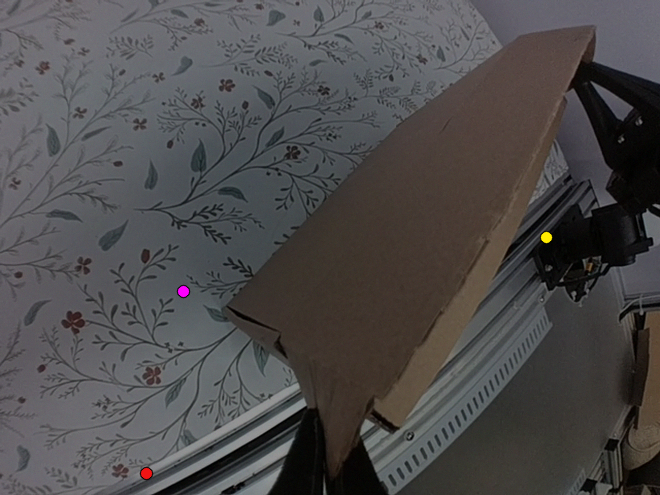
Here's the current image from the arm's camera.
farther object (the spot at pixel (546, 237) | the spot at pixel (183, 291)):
the spot at pixel (546, 237)
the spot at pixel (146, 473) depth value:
22cm
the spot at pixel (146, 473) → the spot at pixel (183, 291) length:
16cm
